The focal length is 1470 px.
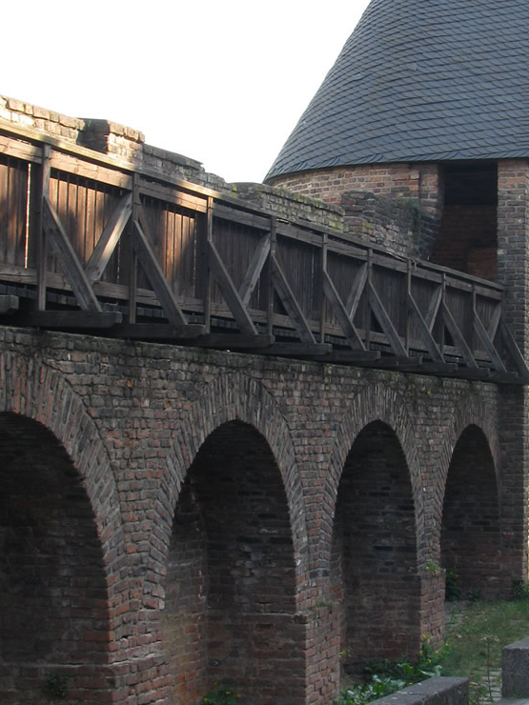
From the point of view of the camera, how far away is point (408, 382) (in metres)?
15.4

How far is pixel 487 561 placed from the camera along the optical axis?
19.2m

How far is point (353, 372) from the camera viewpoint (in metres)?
13.8

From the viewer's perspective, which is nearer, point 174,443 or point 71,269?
point 71,269

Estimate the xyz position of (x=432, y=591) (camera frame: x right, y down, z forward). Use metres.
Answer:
(1.81, 2.57, 15.83)

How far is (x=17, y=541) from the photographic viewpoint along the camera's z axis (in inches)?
384

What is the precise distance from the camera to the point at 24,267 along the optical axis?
27.8ft

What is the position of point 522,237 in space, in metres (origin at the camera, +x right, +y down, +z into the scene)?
(3.34, -1.49, 18.89)

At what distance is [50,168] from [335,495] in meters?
5.86

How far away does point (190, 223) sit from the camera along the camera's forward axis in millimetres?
10661

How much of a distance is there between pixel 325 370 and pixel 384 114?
736cm

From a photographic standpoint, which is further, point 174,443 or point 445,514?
point 445,514

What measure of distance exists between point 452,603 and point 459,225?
6437 millimetres

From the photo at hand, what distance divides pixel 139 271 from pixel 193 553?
3.44m

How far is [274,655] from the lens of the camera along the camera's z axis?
12684mm

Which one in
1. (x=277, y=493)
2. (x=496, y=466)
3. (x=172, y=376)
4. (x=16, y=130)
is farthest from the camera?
(x=496, y=466)

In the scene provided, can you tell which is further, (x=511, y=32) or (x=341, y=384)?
(x=511, y=32)

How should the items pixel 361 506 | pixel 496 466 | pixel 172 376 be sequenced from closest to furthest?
pixel 172 376 < pixel 361 506 < pixel 496 466

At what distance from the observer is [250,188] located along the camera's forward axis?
525 inches

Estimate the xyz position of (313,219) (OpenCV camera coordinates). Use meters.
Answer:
(0.51, -1.38, 15.25)

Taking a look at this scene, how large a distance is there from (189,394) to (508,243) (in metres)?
9.27

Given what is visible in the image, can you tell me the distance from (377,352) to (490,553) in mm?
6630

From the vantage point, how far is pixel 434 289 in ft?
52.3
